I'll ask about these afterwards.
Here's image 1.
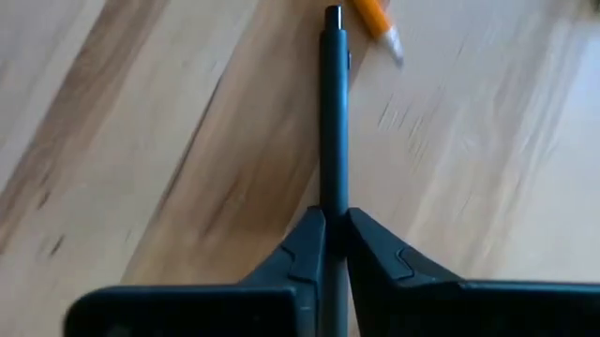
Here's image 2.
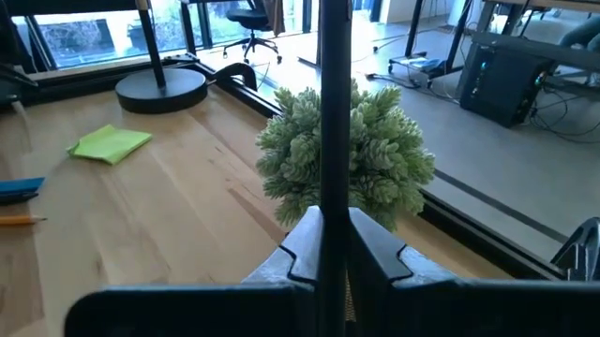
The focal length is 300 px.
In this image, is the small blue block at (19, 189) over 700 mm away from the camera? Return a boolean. False
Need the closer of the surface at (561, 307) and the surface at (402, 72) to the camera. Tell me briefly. The surface at (561, 307), I think.
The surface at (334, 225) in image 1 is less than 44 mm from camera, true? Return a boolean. False
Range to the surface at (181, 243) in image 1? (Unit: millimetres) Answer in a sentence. The camera is 95 mm from the surface at (181, 243) in image 1.
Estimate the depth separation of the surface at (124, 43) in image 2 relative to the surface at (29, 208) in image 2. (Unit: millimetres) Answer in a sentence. That's about 2783 mm.
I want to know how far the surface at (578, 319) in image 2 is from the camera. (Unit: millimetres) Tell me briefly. About 36 mm from the camera.
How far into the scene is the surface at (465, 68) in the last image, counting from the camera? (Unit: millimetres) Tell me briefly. About 2652 mm from the camera.
